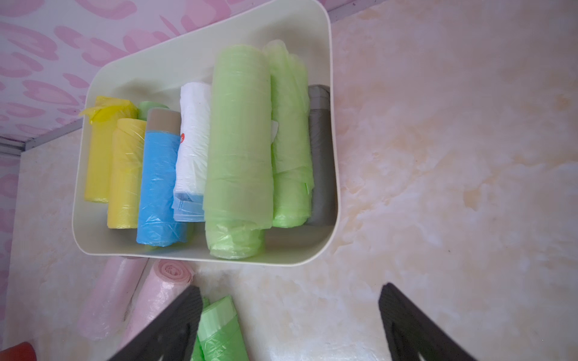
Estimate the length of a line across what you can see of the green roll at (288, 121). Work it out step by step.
Actual size ≈ 16.1 cm
Edges: (284, 44), (294, 226)
Size in pixels = √((294 - 284)² + (226 - 44)²) = 182 px
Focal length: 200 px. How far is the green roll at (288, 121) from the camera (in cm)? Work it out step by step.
Depth = focal length × actual size / size in pixels = 200 × 16.1 / 182 = 17.7 cm
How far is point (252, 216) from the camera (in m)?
0.146
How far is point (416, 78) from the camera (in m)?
0.237
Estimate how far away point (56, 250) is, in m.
0.409
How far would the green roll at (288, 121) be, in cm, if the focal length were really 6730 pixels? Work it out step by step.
Depth = focal length × actual size / size in pixels = 6730 × 16.1 / 182 = 595.3 cm
